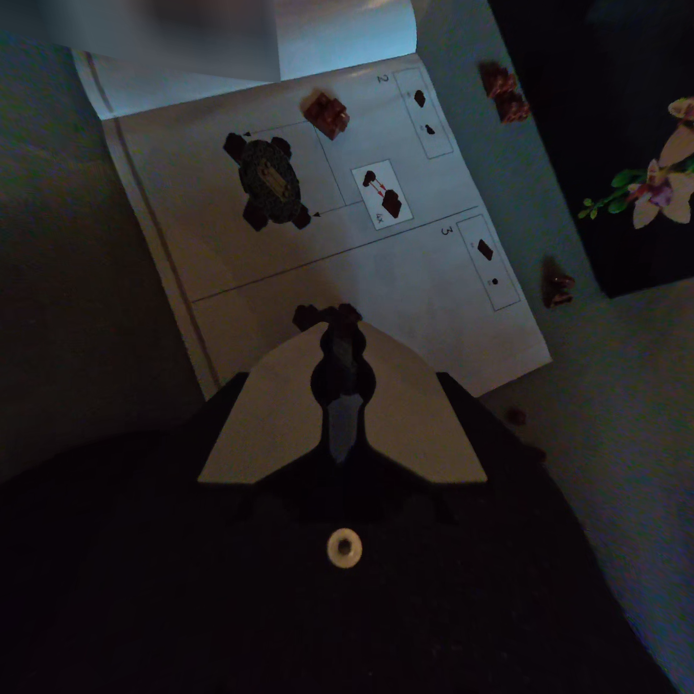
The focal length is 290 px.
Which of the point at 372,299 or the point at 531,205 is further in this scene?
the point at 531,205

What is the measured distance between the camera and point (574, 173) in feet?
0.55

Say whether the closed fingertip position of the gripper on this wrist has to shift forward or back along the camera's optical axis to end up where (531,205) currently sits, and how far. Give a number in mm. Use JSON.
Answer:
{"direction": "forward", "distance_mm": 30}

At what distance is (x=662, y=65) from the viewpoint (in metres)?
0.12

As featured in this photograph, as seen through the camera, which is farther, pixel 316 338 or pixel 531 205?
pixel 531 205

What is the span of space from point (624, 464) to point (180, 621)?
0.711ft

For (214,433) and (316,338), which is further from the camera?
(316,338)

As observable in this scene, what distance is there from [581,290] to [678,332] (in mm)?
69

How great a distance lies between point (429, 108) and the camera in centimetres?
17.0

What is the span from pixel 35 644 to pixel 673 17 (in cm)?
33.2

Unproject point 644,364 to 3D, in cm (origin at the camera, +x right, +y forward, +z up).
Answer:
(17.6, 17.2, -1.0)

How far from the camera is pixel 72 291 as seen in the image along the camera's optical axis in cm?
13.2

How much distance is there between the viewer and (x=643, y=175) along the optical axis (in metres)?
0.14

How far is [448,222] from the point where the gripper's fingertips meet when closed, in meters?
0.09

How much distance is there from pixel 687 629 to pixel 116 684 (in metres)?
0.27

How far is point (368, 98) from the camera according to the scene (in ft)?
0.54

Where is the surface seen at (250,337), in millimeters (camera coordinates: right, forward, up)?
(-47, 141, 4)

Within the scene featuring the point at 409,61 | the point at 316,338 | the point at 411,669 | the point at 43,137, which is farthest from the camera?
the point at 409,61

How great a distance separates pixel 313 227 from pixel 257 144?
2.05 inches

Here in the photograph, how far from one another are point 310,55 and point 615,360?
0.24 meters

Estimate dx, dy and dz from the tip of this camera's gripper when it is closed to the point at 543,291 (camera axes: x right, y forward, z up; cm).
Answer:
(11.5, 2.5, 2.2)

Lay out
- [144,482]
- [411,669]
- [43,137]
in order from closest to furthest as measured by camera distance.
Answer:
[411,669], [144,482], [43,137]

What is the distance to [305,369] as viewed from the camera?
9.5 cm

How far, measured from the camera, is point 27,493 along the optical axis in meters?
0.11

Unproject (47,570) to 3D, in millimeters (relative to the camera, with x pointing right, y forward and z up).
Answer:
(-107, 104, -79)

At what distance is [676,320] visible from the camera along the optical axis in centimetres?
17.9

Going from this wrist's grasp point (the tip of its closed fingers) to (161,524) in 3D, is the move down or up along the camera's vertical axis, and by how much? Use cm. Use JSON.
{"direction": "down", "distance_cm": 4.4}
